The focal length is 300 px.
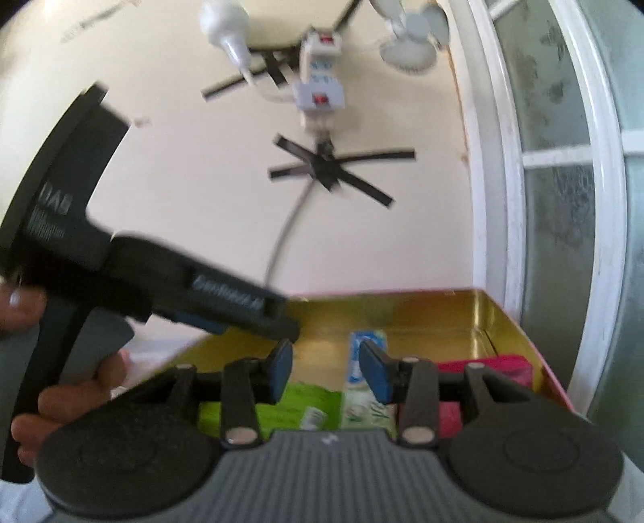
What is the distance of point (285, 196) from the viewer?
0.40 meters

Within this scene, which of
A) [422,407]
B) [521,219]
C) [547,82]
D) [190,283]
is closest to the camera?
[422,407]

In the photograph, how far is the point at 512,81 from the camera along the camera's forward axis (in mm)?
302

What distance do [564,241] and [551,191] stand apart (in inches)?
2.61

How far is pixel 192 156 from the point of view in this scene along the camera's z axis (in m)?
0.37

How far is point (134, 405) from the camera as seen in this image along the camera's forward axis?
0.06m

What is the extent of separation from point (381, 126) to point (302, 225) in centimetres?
19.1

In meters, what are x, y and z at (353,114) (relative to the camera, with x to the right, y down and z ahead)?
(0.034, -0.248, 0.389)

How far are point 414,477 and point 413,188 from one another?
0.43 metres

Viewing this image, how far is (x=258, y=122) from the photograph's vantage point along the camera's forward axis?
374mm

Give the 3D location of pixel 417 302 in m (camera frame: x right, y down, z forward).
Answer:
(0.107, 0.023, 0.360)

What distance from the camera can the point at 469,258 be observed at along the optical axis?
453mm

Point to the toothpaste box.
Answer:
[354,363]

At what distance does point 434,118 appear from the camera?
0.40 m

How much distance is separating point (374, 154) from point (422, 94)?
141 millimetres

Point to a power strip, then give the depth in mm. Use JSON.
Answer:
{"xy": [320, 77], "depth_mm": 336}

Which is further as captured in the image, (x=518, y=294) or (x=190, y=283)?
(x=518, y=294)

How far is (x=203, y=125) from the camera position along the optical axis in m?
0.36

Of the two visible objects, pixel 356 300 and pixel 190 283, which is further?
pixel 356 300
